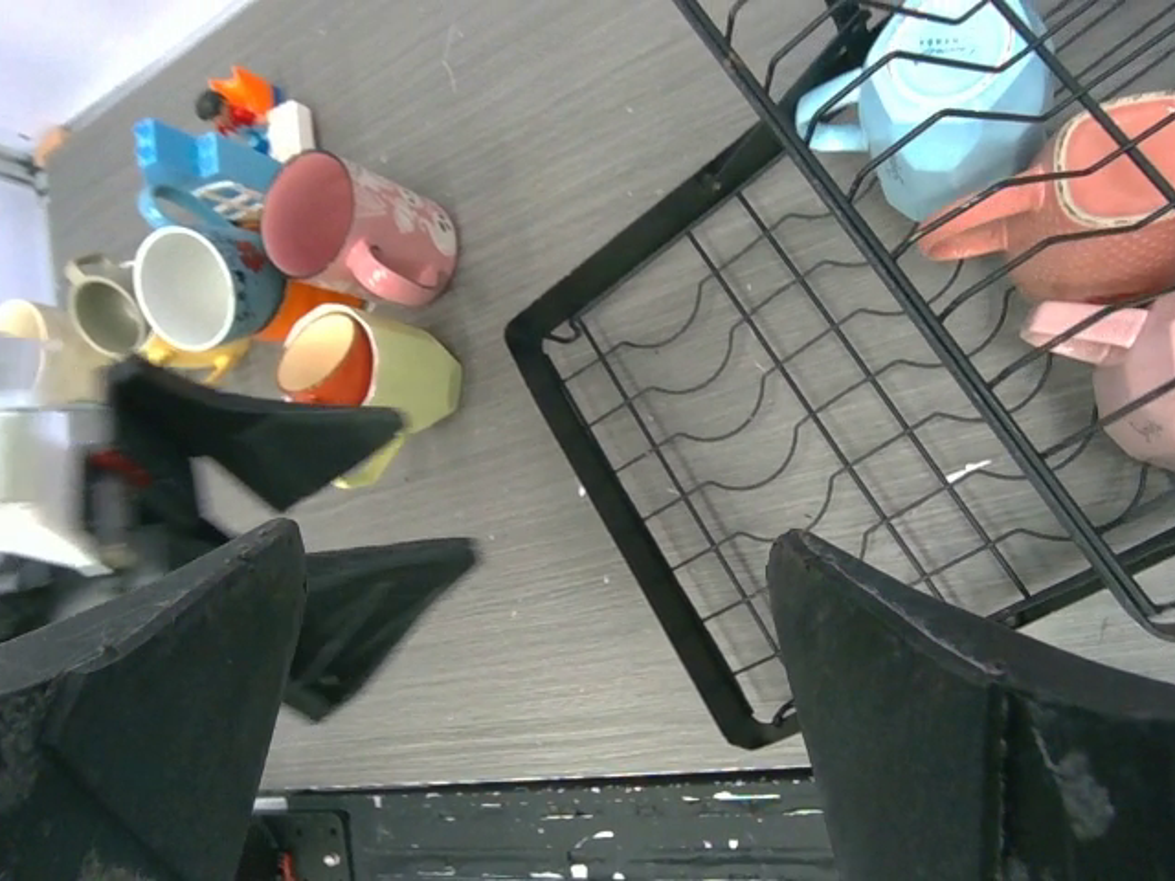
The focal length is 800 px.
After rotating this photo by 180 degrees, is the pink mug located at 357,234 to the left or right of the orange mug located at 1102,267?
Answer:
Right
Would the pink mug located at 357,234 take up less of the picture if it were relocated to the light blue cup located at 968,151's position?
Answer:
No
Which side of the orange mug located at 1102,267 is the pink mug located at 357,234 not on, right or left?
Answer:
Right
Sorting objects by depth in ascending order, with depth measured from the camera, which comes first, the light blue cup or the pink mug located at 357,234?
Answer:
The light blue cup
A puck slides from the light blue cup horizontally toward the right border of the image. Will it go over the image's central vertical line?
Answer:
No
